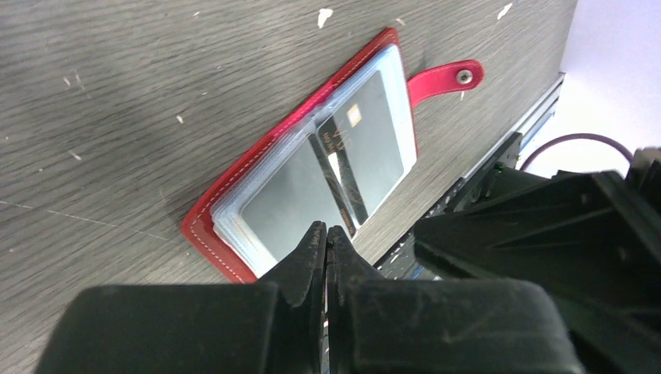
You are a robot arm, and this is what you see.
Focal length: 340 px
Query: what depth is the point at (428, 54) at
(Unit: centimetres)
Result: Around 23.3 cm
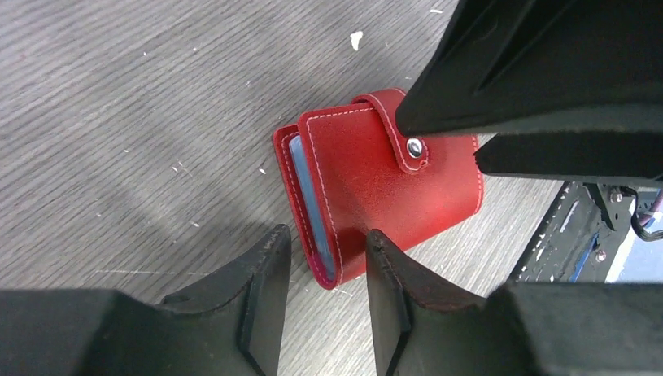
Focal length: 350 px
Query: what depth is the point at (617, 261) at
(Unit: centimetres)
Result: Around 33.4 cm
